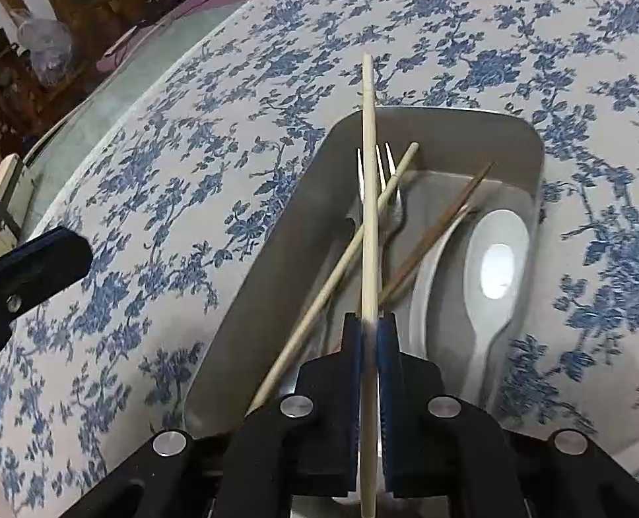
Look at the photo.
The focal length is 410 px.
The point at (345, 140) — depth? Use mm. Digits only. 239
The point at (300, 290) — depth? Use mm. Digits only. 232
The point at (519, 440) — depth? Use mm. Digits only. 72
